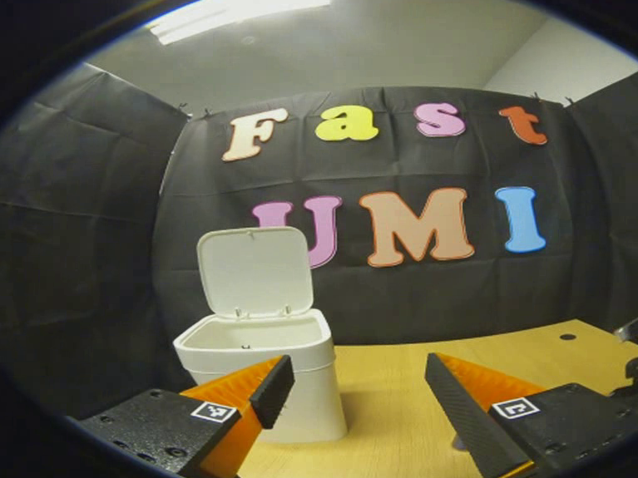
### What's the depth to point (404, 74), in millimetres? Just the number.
1915

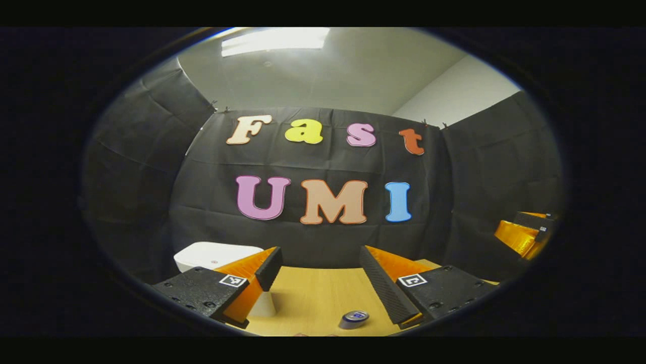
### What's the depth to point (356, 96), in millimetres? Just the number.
2063

